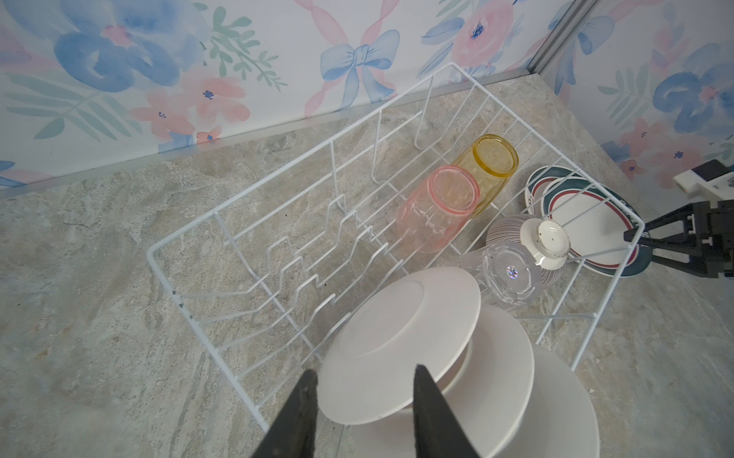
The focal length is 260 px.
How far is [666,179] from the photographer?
0.524 metres

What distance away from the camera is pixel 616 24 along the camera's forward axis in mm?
517

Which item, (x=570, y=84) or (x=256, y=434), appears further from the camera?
(x=570, y=84)

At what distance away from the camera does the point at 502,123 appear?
53.0 cm

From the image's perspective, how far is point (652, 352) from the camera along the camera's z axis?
1.280ft

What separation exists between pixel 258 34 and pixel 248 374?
0.392 meters

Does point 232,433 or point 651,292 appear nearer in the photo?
point 232,433

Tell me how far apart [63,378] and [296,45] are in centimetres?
45.5

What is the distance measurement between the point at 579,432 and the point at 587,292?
1.042ft

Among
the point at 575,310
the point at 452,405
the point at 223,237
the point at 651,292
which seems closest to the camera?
the point at 452,405

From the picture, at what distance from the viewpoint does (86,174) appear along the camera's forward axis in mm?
348

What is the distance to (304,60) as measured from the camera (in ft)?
1.258

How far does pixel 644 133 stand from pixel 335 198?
0.656 m

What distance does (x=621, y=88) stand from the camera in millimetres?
539

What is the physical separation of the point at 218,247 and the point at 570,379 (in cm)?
39.2

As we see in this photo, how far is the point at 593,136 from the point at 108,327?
946mm

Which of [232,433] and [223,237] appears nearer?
[232,433]

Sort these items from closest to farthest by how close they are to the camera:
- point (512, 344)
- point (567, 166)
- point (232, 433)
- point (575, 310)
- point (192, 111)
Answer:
1. point (512, 344)
2. point (232, 433)
3. point (192, 111)
4. point (575, 310)
5. point (567, 166)

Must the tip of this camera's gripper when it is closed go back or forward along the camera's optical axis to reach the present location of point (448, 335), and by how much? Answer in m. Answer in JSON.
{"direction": "forward", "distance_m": 0.087}

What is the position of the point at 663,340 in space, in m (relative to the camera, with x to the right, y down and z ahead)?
(0.475, 0.153, 0.401)

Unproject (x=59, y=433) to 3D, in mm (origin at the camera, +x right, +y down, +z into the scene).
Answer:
(-293, 179, 248)

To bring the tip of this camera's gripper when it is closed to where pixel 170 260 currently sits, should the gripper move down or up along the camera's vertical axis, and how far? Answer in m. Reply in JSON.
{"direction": "up", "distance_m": 0.022}

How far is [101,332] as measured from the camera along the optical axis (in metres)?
0.283

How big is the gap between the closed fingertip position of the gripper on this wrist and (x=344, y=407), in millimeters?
109

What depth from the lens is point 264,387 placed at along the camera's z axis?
28.9 centimetres

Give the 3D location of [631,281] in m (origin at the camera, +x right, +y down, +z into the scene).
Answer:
(0.458, 0.072, 0.434)

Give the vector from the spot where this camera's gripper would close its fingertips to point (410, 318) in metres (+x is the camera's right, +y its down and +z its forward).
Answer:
(0.040, 0.012, 0.114)
